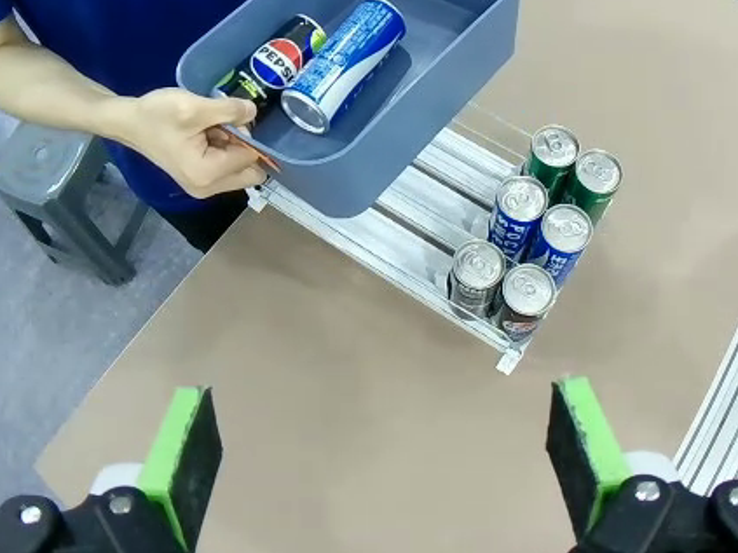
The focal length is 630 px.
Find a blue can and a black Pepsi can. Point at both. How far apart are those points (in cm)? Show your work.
Blue can: pixel (349, 63), depth ≈ 53.0 cm
Black Pepsi can: pixel (281, 56), depth ≈ 53.9 cm
Offset in the image plane ≈ 6.1 cm
Depth offset = 53.9 − 53.0 = 0.9 cm
Total distance = √(offset in the image plane² + depth offset²) = √(6.1² + 0.9²) = 6.2 cm
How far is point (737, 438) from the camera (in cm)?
73.8
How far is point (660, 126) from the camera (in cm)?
81.1
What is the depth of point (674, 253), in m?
0.729
